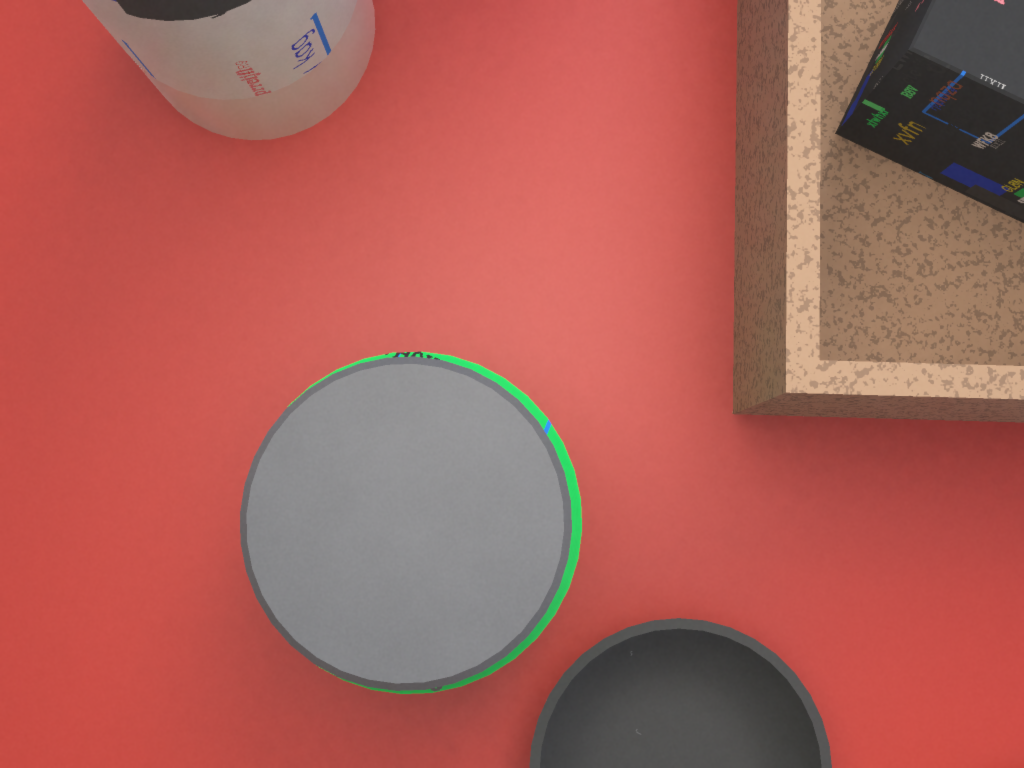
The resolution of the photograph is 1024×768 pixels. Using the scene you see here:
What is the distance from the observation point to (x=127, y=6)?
0.292 m

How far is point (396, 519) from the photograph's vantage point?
0.954 feet

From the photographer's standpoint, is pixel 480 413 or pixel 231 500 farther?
pixel 231 500

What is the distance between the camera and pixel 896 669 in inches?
14.97

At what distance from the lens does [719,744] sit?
0.374 m

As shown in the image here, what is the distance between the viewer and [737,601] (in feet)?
1.254

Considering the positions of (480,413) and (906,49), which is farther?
(906,49)

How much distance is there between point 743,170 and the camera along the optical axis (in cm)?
38.1

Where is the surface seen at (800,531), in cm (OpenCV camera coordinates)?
(9.0, 4.6, 38.4)

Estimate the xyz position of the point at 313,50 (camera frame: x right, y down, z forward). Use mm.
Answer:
(-56, -94, 347)

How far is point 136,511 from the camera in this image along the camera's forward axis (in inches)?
15.14

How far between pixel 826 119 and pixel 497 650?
0.685 feet

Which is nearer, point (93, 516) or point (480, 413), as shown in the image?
point (480, 413)

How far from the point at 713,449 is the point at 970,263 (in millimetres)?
100

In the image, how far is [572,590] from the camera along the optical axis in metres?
0.382

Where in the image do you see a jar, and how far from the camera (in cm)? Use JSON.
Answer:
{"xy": [411, 522], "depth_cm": 29.1}

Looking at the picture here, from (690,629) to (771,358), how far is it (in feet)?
0.275

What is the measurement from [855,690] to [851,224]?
0.145 metres
